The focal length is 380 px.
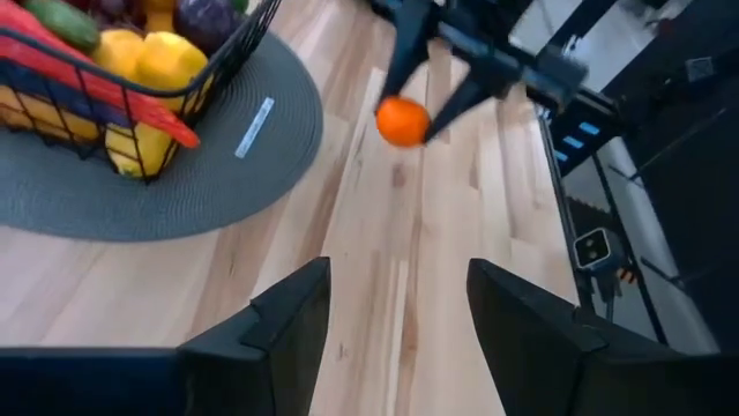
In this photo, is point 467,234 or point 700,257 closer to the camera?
point 467,234

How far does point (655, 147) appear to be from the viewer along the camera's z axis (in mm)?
2643

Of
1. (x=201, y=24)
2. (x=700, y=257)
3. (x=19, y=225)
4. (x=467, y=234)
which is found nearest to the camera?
(x=19, y=225)

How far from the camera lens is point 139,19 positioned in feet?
1.05

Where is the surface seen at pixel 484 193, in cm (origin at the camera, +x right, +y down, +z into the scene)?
(14.6, -2.3, 48.6)

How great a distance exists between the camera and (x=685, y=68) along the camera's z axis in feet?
2.27

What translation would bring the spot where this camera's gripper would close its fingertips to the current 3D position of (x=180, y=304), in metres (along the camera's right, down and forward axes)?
(-0.150, 0.049, 0.162)

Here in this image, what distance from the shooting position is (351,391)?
0.28 metres

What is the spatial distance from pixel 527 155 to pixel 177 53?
497mm

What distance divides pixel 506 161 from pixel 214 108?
1.307 feet

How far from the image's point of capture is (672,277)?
217.1cm

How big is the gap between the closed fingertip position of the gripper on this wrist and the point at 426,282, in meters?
0.27

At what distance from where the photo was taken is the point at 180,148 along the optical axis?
34.2 centimetres

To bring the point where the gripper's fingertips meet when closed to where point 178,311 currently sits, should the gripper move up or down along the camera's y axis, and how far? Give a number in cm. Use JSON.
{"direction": "down", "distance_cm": 5.3}

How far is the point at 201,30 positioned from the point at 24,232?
0.671ft

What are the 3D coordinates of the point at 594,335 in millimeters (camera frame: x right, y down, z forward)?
(38, 21, 63)

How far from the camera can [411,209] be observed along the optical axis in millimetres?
418

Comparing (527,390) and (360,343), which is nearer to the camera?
(527,390)

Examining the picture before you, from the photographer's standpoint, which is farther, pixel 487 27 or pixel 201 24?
pixel 201 24

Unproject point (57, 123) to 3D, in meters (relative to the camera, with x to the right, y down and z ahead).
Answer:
(-0.225, -0.063, 0.264)

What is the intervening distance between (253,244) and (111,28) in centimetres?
20.2

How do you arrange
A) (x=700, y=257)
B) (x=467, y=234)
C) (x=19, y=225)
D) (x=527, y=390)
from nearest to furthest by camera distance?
1. (x=527, y=390)
2. (x=19, y=225)
3. (x=467, y=234)
4. (x=700, y=257)

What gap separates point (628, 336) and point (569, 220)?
0.52 m

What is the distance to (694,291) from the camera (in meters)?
2.09

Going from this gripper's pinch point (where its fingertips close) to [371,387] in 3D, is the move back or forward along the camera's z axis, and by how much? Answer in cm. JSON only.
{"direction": "forward", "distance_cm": 18.3}

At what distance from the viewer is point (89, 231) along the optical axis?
0.27 m

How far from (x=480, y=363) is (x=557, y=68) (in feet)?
0.84
